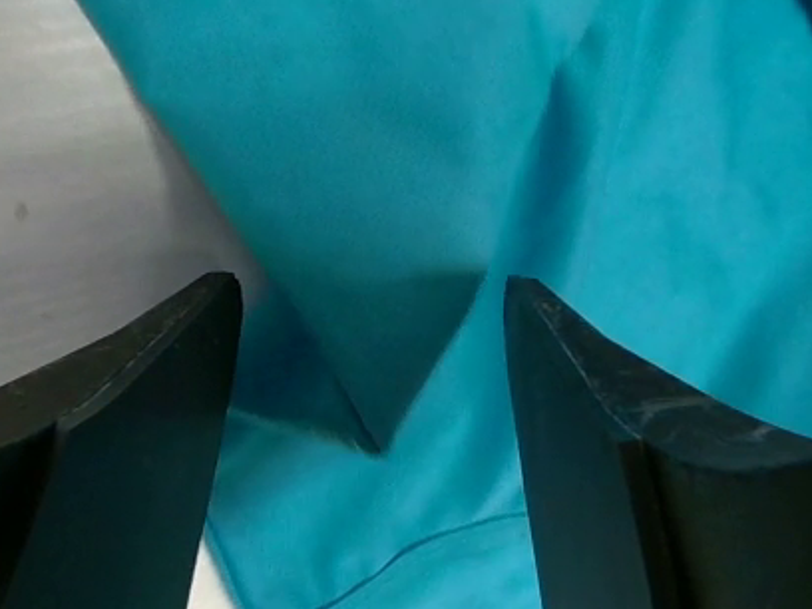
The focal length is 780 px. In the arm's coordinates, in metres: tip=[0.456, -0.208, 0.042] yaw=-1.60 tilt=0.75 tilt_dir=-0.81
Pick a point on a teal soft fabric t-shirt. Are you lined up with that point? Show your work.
Teal soft fabric t-shirt: at (574, 4)
Going straight down, the gripper lands at: (333, 266)
Gap right in the image ≈ 0.062 m
Gap up in the image ≈ 0.048 m
Image right, in the arm's axes = (cos(yaw), sin(yaw)) = (cos(-1.60), sin(-1.60)) = (-0.029, -1.000)
Image up, in the arm's axes = (-sin(yaw), cos(yaw)) = (1.000, -0.029)
Move = gap right × image right + gap up × image up = 0.062 × (-0.029, -1.000) + 0.048 × (1.000, -0.029) = (0.046, -0.063) m
New position = tip + move = (0.456, -0.208) + (0.046, -0.063) = (0.502, -0.271) m
Length of the move = √(0.046² + (-0.063)²) = 0.078 m
Lined up (within 0.02 m)? 0.078 ≥ 0.02, so no
